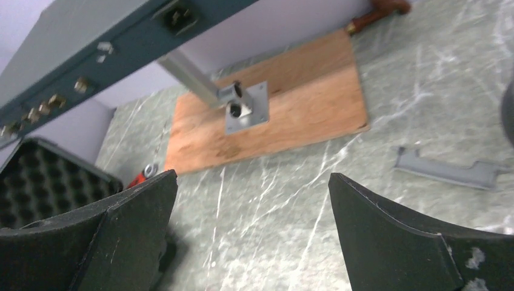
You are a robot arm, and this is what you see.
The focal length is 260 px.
Along the tool axis, the grey bracket at pixel (477, 176) sits beyond the tool tip by 3.5 inches.
To grasp the grey bracket at pixel (477, 176), the jaws have to slide right.
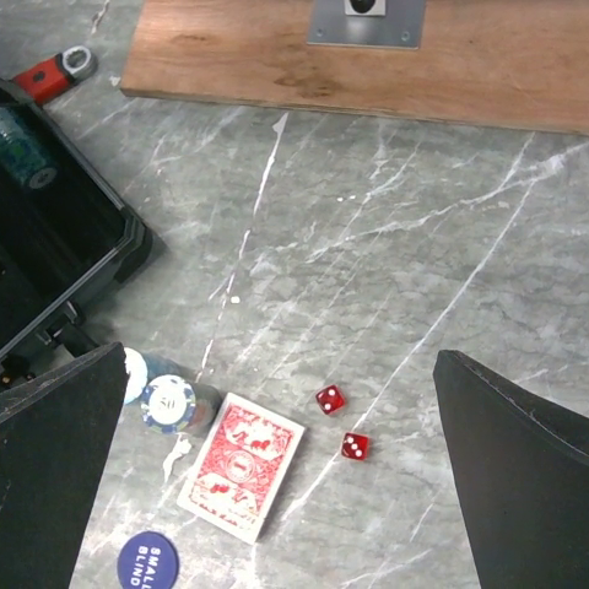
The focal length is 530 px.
Along the tool axis, the grey bracket at pixel (336, 27) sits beyond the tool tip by 16.0 inches.
To grasp the grey bracket at pixel (336, 27), the jaws have to slide right.
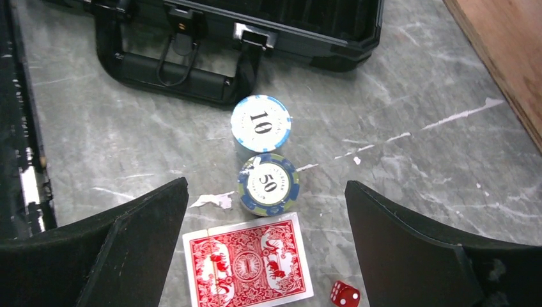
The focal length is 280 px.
Along the tool axis, the black briefcase at pixel (319, 31) sits beyond the tool tip by 5.6 inches.
To grasp the briefcase handle at pixel (140, 71), the jaws have to slide left.
